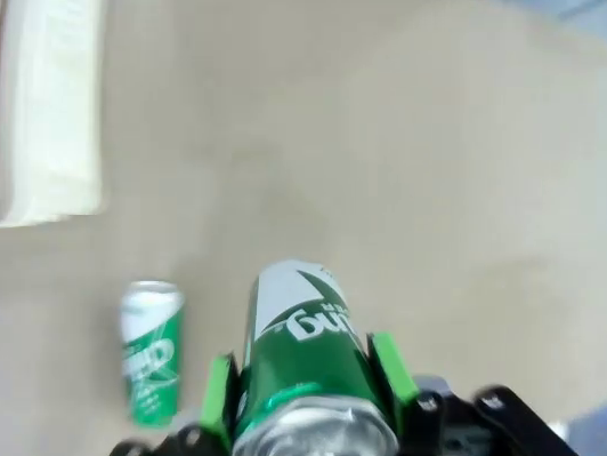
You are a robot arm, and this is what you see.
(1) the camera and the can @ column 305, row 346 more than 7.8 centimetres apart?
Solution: yes
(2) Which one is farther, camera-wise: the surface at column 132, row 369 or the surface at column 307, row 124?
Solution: the surface at column 307, row 124
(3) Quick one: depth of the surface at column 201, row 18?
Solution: 36.5 centimetres
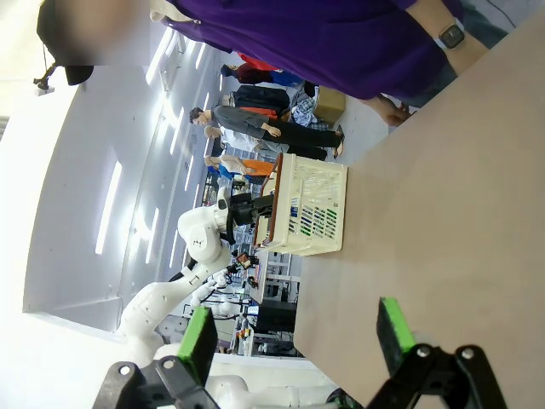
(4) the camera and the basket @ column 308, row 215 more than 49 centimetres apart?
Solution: yes
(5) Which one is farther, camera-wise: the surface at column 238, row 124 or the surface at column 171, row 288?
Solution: the surface at column 238, row 124
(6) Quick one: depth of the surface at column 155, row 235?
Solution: 534.4 centimetres
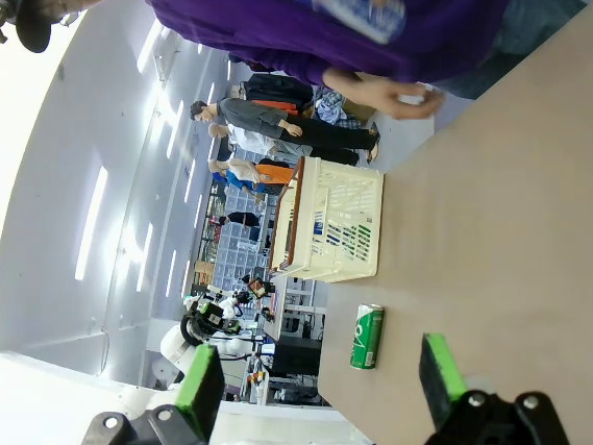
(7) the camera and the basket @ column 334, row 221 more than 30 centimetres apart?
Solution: yes
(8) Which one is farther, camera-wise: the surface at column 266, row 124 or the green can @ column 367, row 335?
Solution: the surface at column 266, row 124
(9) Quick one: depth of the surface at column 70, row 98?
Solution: 252.5 centimetres
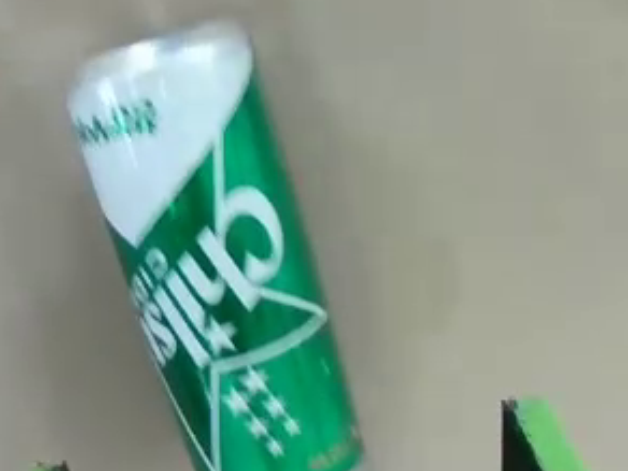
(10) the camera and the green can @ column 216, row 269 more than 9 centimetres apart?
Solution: yes
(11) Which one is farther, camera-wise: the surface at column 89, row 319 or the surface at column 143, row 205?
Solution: the surface at column 89, row 319
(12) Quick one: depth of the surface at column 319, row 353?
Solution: 21.6 centimetres
